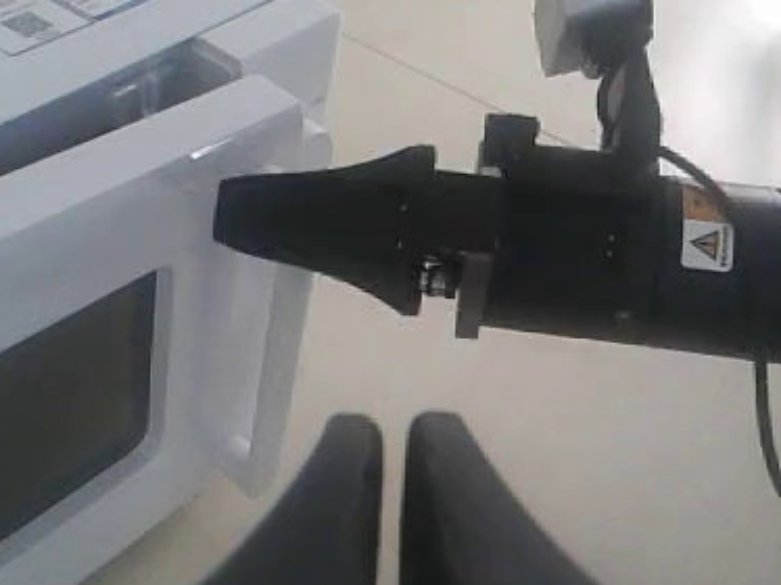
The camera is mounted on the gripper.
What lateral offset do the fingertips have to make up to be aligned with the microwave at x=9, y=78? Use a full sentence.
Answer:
The left/right gap between the gripper fingers and the microwave at x=9, y=78 measures 0.147 metres to the left.
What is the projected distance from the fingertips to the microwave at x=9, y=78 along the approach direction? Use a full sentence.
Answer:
Depth-wise, along the approach, the microwave at x=9, y=78 lies in front of the fingers by 0.275 metres.
